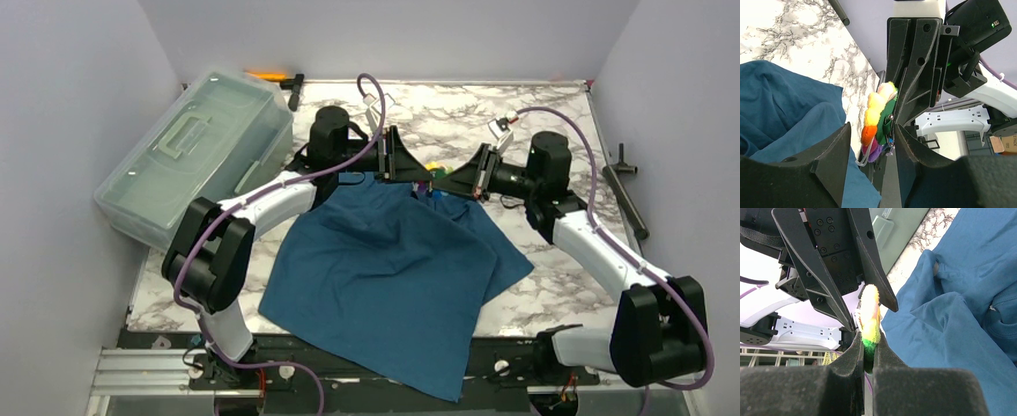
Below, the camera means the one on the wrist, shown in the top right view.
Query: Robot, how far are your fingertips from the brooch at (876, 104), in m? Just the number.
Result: 0.028
